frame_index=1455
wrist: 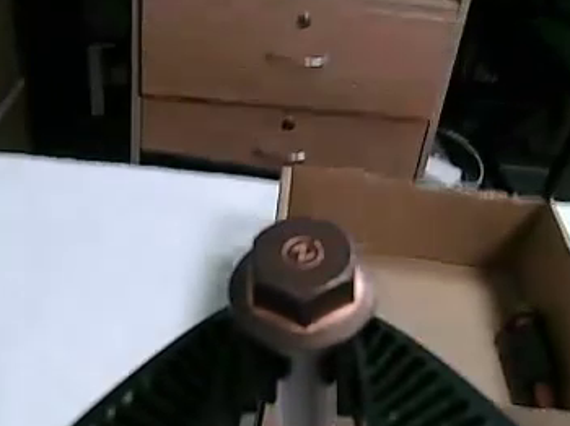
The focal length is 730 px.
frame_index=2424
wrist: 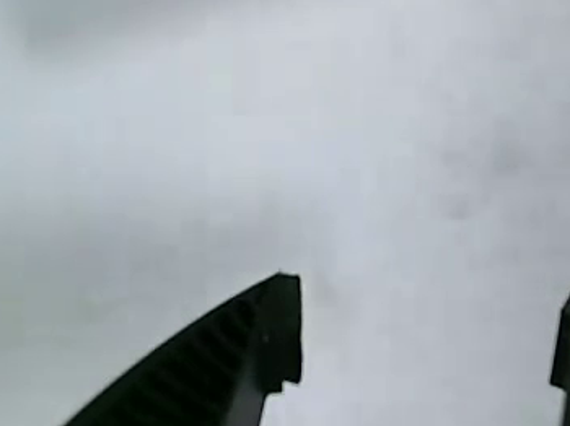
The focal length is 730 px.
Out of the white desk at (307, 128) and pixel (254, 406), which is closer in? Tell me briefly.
It's pixel (254, 406).
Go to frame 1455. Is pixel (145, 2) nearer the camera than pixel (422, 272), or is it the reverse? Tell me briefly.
Pixel (422, 272) is closer.
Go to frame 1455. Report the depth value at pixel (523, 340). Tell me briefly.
Looks like 0.39 metres.
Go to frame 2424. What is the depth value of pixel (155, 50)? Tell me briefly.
I'd say 0.20 metres.
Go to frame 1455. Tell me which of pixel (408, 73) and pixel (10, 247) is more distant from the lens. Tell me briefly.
Pixel (408, 73) is further.
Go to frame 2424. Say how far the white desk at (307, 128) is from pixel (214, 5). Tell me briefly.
About 0.04 metres.
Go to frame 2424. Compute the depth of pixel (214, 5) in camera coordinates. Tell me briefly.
Somewhere near 0.20 metres.
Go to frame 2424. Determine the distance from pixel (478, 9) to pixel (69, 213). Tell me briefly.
Estimated: 0.12 metres.
